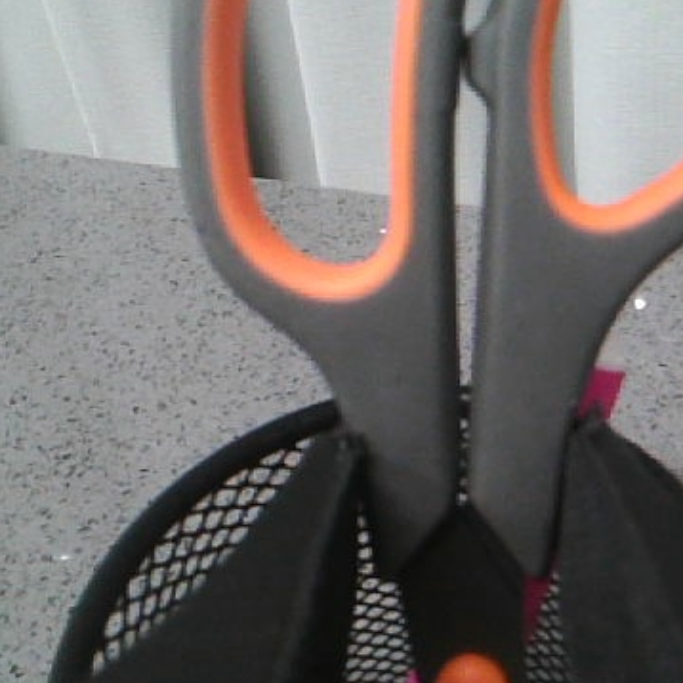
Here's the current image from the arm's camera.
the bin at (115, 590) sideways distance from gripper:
4.6 cm left
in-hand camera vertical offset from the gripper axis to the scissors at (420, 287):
3.3 cm up
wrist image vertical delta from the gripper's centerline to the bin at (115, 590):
1.5 cm down
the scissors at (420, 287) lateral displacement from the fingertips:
0.5 cm left
